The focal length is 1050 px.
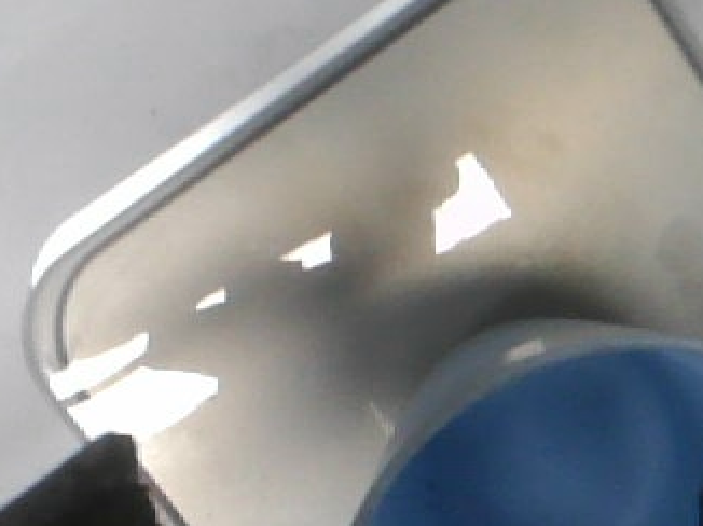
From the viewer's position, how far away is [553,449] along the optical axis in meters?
0.206

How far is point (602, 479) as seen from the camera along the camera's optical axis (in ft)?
0.676

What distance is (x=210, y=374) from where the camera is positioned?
0.205 meters

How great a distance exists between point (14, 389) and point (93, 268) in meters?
0.055

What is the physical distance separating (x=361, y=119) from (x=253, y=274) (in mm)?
36

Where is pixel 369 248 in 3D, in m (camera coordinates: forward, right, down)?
(0.202, 0.004, -0.003)

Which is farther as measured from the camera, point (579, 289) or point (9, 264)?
point (9, 264)

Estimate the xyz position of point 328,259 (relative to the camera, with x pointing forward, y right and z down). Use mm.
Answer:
(202, -4, -1)

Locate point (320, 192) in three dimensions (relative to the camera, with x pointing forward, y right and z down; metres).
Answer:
(0.201, -0.006, -0.013)

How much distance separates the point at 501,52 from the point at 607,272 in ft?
0.153

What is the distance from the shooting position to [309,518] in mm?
208

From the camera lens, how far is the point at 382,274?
0.202 m

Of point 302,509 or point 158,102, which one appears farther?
point 158,102

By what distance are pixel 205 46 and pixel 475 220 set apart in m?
0.074

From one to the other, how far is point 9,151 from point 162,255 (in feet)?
0.185

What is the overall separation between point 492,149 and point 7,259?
0.111 metres

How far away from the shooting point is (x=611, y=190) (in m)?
0.200

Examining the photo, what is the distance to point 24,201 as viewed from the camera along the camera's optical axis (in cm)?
23.9

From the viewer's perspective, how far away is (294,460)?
0.678ft

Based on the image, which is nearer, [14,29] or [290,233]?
[290,233]

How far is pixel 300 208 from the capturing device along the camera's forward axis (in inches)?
7.92
